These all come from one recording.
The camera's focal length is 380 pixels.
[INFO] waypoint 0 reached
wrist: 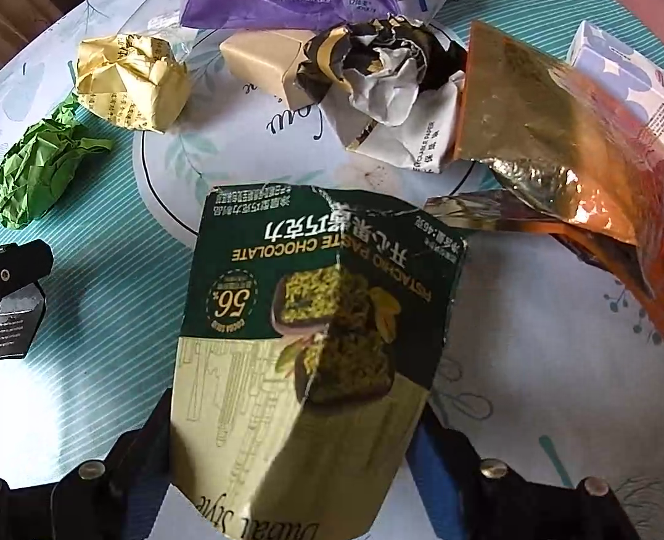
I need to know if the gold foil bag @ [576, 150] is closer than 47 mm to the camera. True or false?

false

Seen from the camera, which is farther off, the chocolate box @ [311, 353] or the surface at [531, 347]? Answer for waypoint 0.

the surface at [531, 347]

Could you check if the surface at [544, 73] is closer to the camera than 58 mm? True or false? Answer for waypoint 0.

false

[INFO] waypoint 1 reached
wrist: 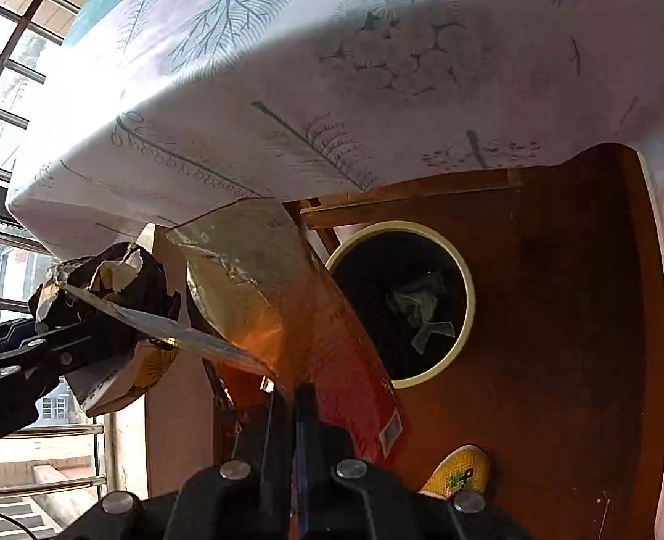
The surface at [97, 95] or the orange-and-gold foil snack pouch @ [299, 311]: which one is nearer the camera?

the orange-and-gold foil snack pouch @ [299, 311]

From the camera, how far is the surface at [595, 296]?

599 mm

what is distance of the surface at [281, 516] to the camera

65 mm

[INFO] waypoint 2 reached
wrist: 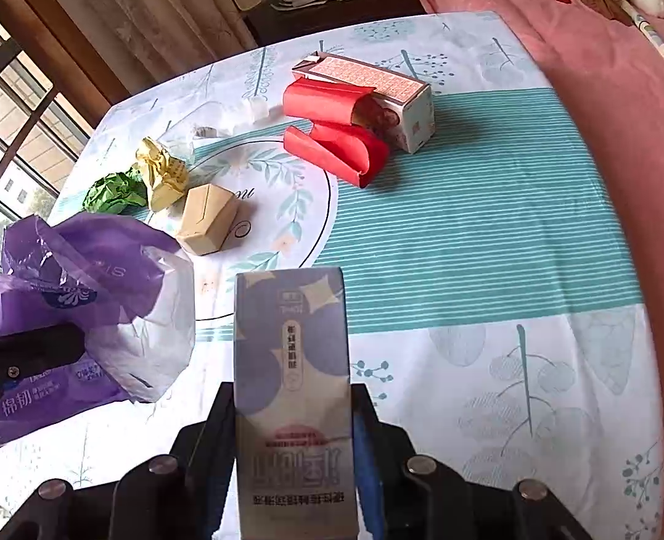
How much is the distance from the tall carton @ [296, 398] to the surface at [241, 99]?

415 mm

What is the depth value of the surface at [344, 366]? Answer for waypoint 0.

82 mm

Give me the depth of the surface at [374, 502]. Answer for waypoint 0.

89 mm

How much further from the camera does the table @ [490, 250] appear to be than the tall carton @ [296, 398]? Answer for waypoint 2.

136 mm

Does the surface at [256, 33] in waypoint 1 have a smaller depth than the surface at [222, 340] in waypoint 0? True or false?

false

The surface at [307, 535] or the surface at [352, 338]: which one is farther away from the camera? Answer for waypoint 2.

the surface at [352, 338]

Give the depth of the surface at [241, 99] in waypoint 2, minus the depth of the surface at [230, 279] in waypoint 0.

326 mm

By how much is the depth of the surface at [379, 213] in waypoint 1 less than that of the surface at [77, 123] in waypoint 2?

130 mm

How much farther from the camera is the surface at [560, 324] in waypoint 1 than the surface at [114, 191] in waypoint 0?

437 mm

